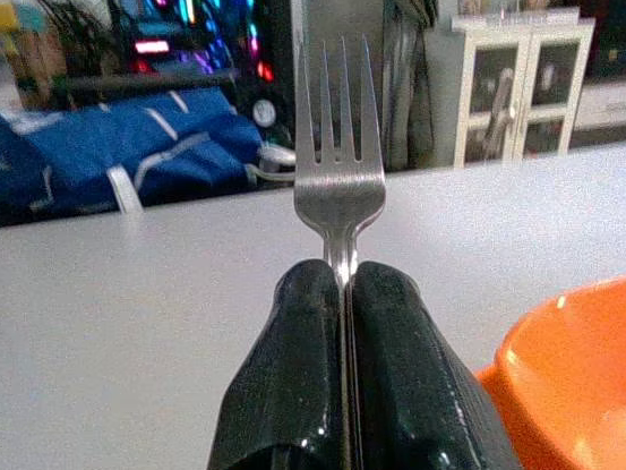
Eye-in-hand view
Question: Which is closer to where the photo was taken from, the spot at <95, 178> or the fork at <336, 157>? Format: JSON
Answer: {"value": "fork at <336, 157>"}

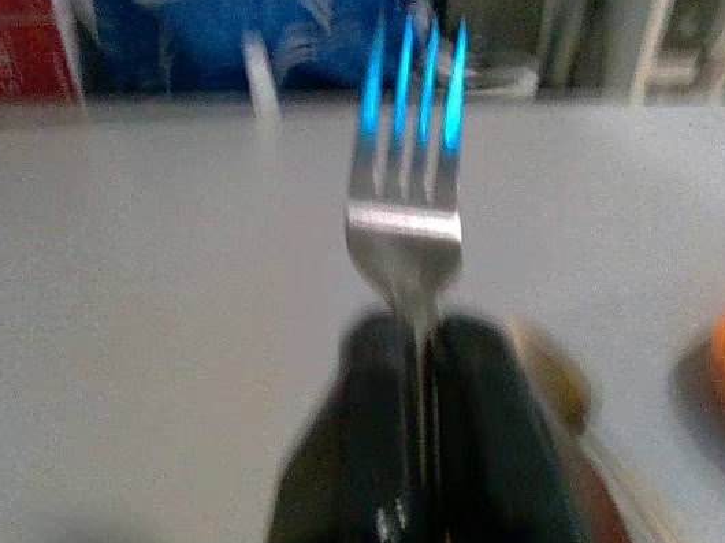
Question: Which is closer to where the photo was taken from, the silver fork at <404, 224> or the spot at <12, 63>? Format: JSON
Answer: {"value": "silver fork at <404, 224>"}

